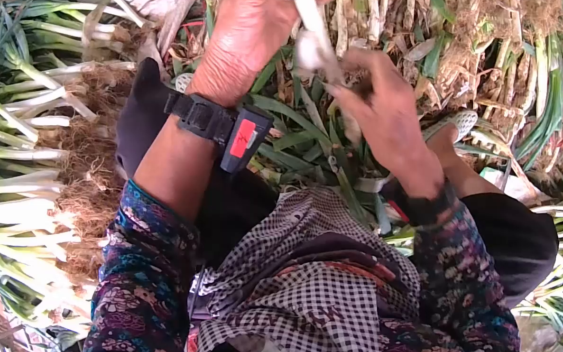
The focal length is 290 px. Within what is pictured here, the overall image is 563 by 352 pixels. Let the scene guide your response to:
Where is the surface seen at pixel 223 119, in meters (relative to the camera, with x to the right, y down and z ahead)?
(-0.058, -0.055, 0.281)

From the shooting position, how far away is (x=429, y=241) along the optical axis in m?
0.294

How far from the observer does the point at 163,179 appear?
10.68 inches

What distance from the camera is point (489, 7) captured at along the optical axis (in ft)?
1.388

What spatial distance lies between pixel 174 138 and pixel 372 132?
0.646 feet

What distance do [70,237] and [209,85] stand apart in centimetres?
48.9

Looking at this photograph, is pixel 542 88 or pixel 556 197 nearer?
pixel 542 88

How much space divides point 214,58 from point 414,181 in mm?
232

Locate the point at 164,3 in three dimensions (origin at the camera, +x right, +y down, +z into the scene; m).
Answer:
(-0.363, -0.514, 0.715)

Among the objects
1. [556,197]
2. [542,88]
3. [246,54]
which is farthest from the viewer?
[556,197]

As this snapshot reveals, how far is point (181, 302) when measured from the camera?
28.5cm

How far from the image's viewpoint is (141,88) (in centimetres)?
33.0

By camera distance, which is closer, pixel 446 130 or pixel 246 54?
pixel 246 54

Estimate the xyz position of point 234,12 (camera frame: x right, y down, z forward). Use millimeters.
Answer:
(-44, -145, 228)

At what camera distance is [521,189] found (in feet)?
2.349

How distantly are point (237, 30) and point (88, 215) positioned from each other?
0.479m

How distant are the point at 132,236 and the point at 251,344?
0.523 feet

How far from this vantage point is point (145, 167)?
27.7 cm

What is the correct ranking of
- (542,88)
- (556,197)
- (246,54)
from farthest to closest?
(556,197)
(542,88)
(246,54)

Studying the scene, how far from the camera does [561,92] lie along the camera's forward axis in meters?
0.555

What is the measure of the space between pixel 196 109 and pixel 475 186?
565 mm

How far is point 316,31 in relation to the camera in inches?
11.21
